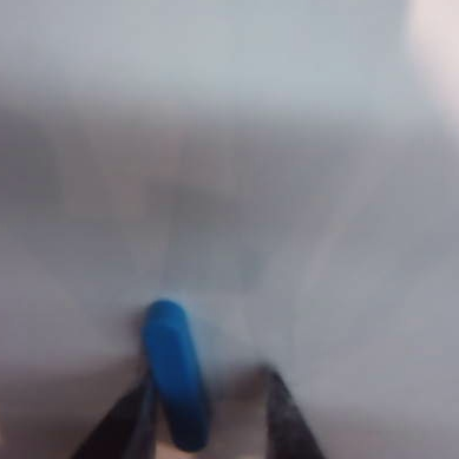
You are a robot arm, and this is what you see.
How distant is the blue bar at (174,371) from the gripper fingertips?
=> 0.009 meters
